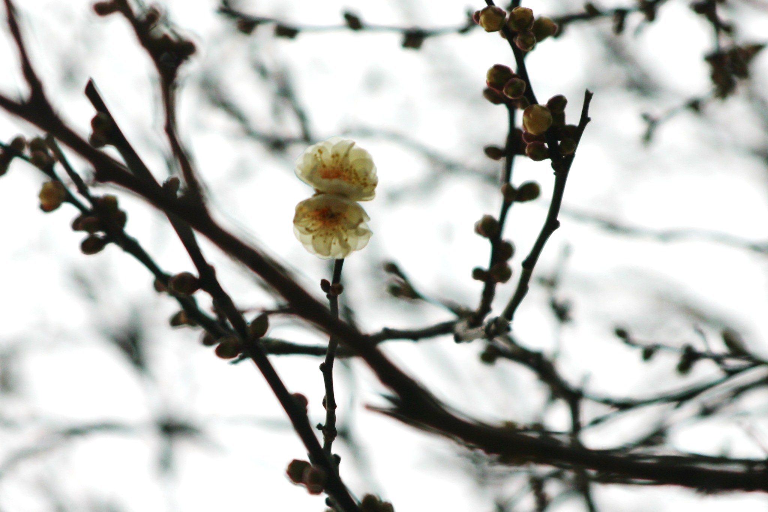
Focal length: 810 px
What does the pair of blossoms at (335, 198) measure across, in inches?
0.9 inches.
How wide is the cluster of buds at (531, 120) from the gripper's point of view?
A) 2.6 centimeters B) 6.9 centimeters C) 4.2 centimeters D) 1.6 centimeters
A
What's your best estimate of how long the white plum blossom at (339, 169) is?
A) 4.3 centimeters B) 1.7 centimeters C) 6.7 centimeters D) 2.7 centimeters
D
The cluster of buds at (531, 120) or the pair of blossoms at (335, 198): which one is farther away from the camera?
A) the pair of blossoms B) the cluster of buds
A
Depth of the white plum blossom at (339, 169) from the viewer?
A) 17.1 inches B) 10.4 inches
B
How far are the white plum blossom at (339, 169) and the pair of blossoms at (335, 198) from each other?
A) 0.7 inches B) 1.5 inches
A
